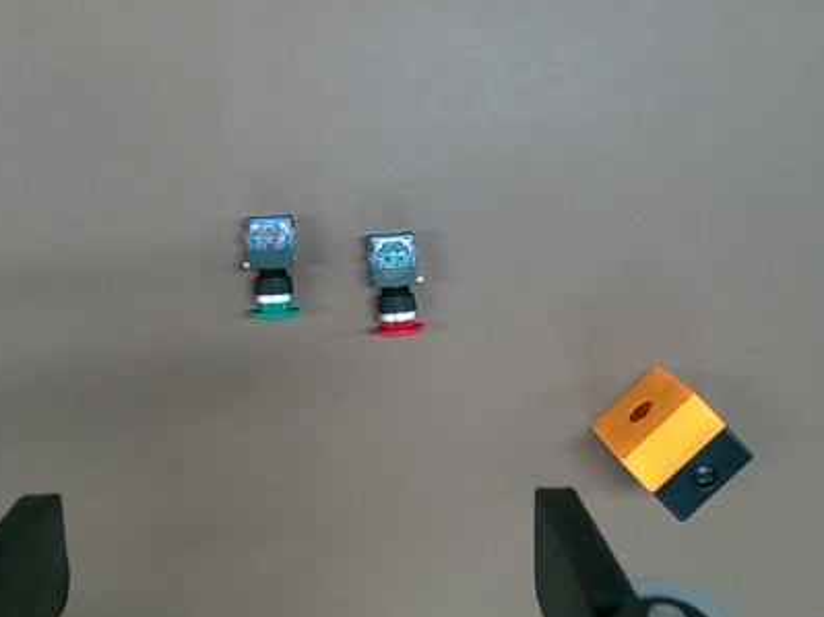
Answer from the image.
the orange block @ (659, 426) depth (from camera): 56.3 cm
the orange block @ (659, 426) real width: 7.2 cm
